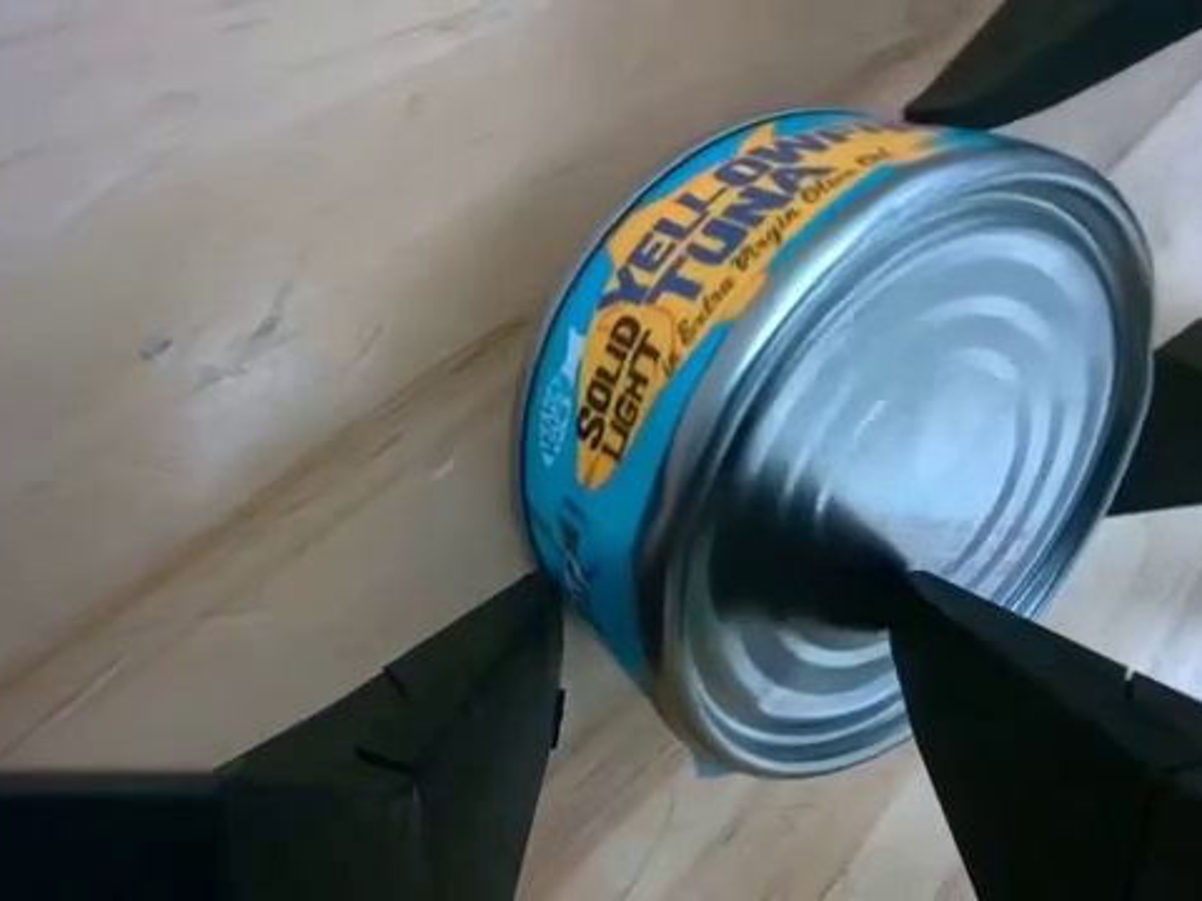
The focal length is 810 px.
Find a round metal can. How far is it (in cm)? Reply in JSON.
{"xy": [845, 329], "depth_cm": 8.6}
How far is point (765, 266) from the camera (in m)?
0.083
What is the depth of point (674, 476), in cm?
8.3
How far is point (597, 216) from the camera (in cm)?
11.1
